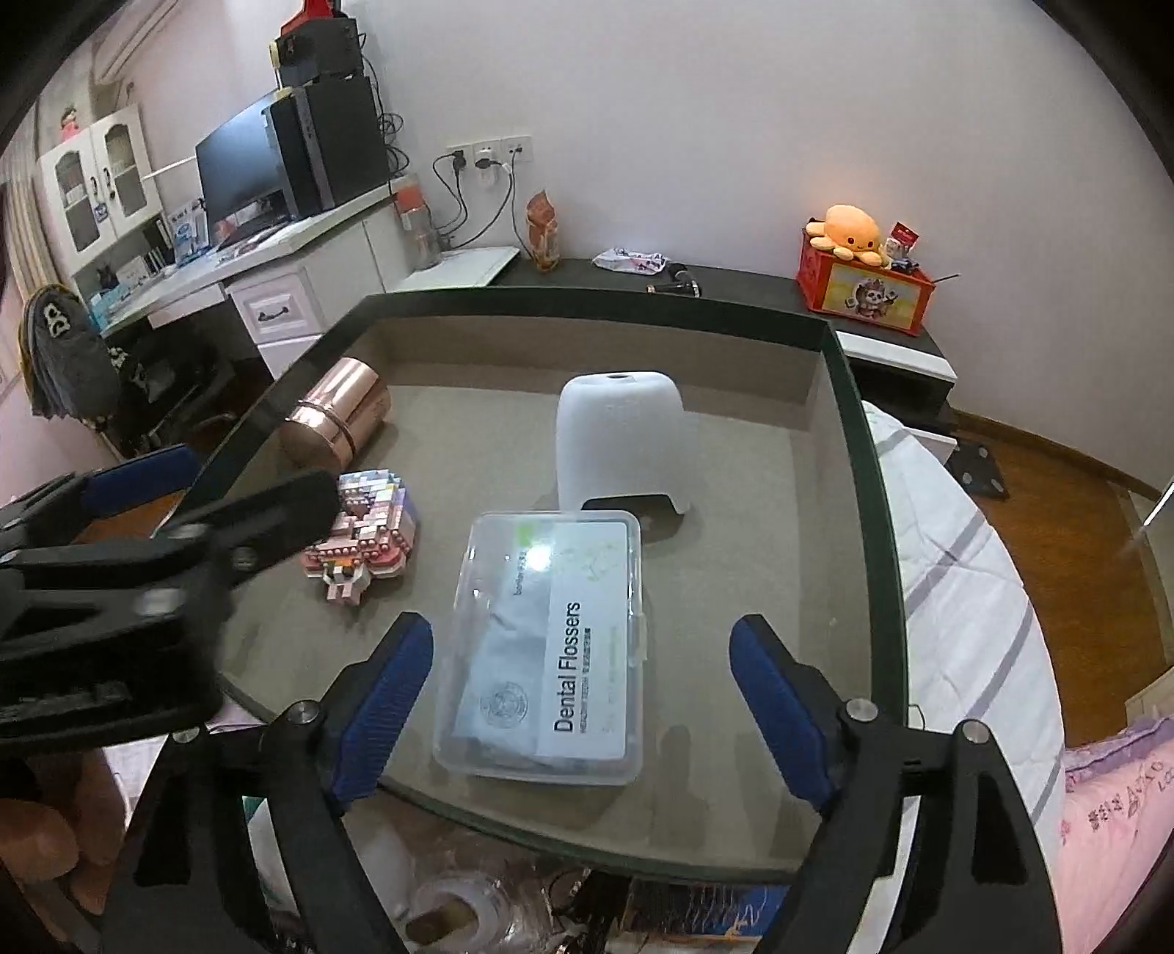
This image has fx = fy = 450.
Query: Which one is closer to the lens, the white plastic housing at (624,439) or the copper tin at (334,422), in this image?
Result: white plastic housing
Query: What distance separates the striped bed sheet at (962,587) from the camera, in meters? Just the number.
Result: 0.153
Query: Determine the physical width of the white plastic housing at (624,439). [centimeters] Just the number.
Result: 5.5
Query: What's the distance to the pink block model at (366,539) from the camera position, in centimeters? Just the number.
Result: 16.7
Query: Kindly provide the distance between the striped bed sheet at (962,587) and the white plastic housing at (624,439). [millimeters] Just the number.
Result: 176
